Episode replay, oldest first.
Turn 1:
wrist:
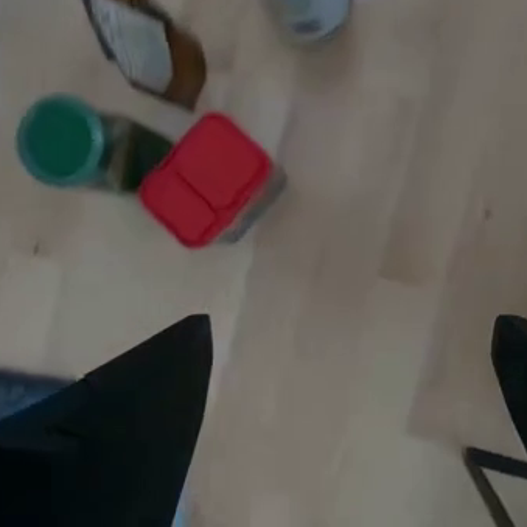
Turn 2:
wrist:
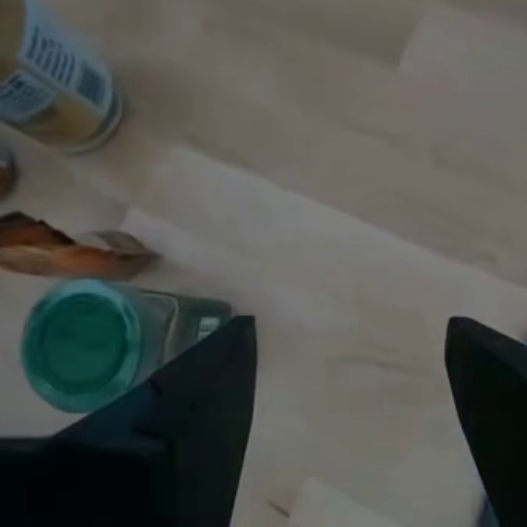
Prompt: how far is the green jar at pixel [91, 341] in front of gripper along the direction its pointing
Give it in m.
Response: 0.059 m.

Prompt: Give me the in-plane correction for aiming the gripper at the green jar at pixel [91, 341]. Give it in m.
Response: Left 0.086 m, down 0.037 m.

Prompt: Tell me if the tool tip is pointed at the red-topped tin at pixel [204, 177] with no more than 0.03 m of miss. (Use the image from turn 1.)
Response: No.

